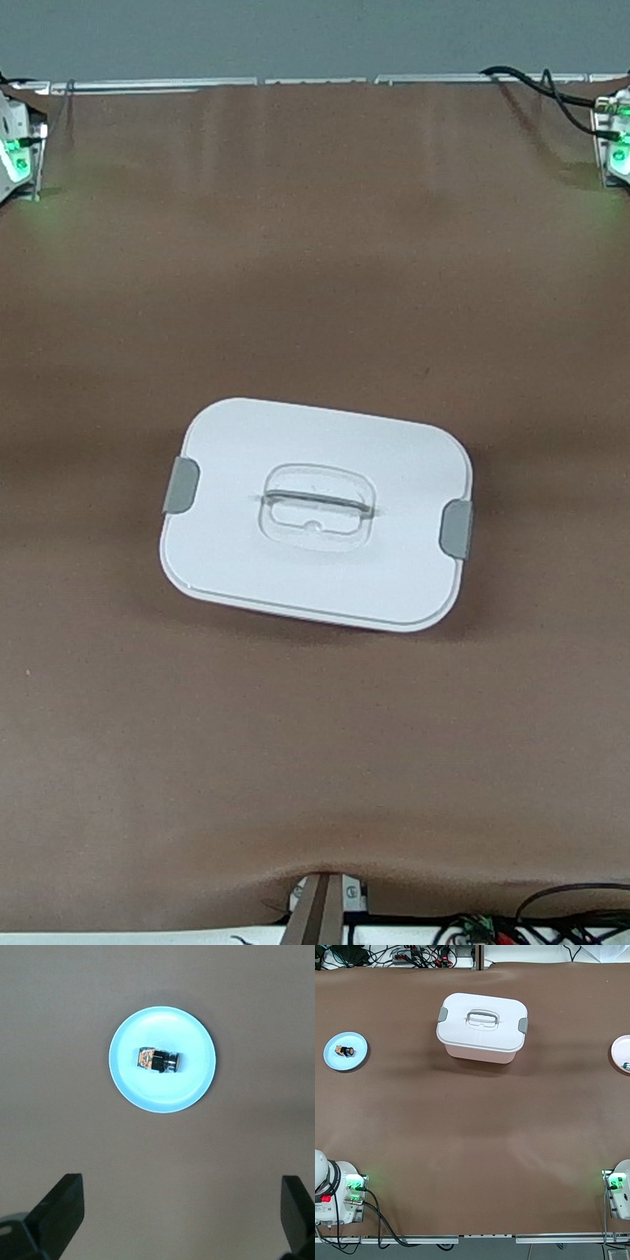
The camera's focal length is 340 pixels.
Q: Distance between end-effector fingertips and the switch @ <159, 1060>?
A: 41.4 centimetres
